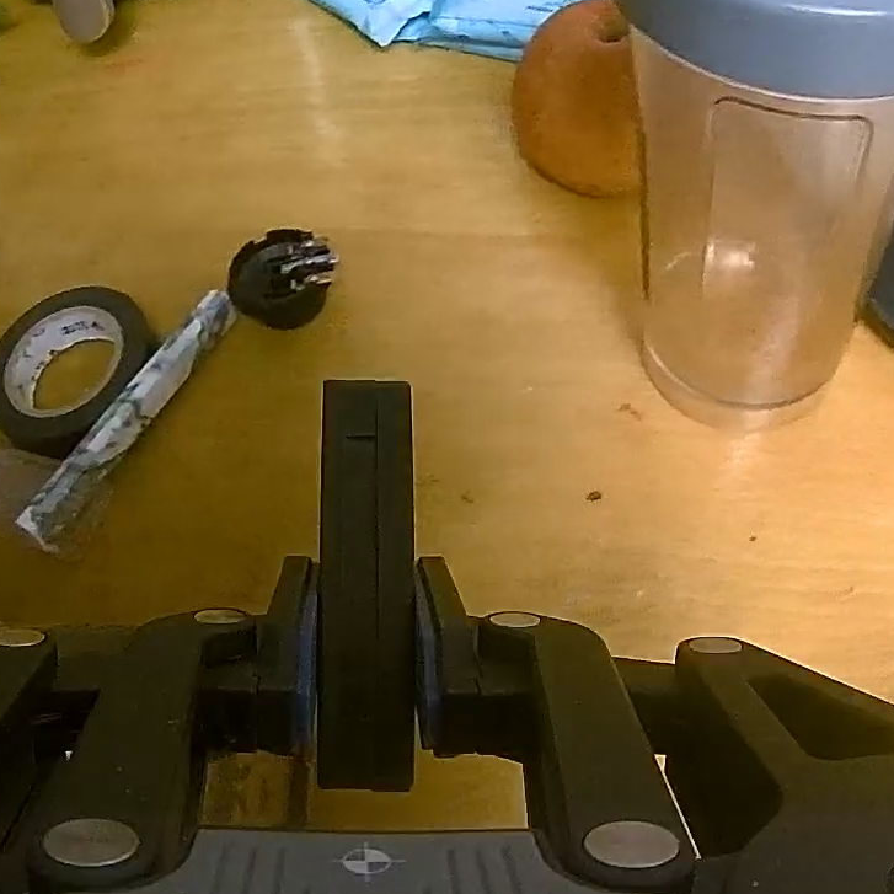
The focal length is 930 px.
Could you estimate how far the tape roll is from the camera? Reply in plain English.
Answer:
The camera's distance to the tape roll comes out to 0.370 m.
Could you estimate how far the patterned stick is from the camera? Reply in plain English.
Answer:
The camera's distance to the patterned stick comes out to 0.326 m.
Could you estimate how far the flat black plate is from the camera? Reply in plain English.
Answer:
The camera's distance to the flat black plate comes out to 0.124 m.
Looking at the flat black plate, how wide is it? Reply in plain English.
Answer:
To fit around the flat black plate, the fingers should spread 0.013 m.
